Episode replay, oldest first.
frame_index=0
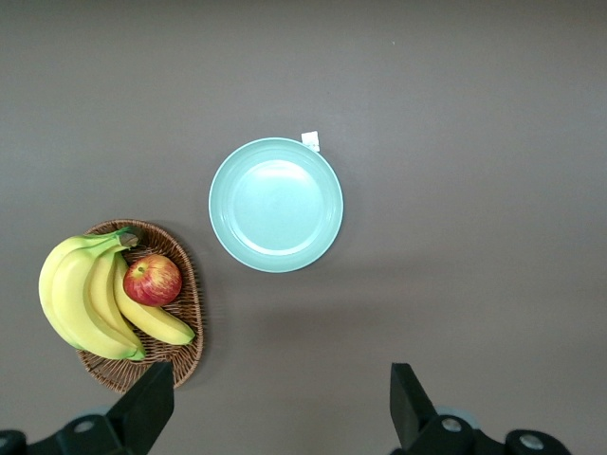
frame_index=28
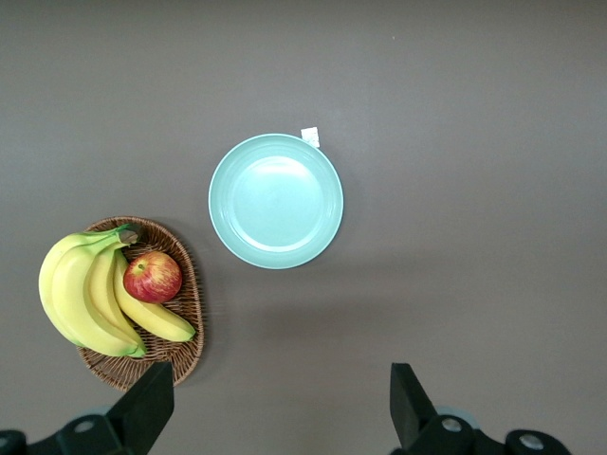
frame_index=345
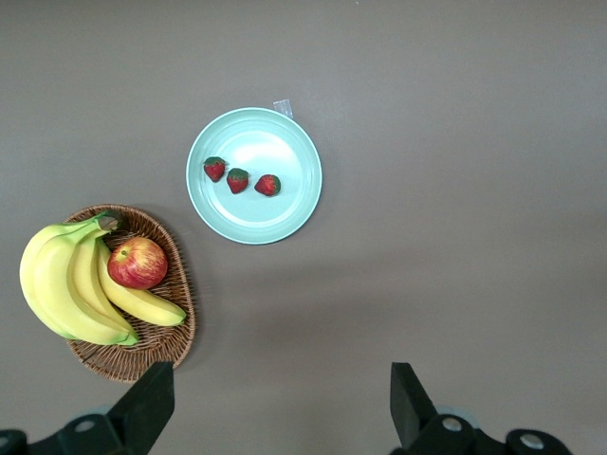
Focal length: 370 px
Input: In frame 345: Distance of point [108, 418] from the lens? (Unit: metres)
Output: Roughly 0.107 m from the viewpoint.
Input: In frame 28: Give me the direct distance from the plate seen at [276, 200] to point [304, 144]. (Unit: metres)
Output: They're about 0.093 m apart.
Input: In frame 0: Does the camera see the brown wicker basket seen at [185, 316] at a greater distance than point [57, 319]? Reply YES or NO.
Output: YES
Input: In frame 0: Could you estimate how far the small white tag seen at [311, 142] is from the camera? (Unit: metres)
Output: Roughly 0.552 m.
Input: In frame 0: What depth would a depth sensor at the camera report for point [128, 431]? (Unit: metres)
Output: The camera is 0.113 m from point [128, 431].
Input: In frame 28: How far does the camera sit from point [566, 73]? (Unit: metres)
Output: The camera is 0.524 m from point [566, 73].
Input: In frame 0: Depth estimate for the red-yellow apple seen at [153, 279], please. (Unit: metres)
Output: 0.512 m or so.
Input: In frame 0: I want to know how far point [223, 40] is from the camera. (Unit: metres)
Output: Approximately 0.542 m.
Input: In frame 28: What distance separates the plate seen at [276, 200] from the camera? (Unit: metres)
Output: Its depth is about 0.556 m.
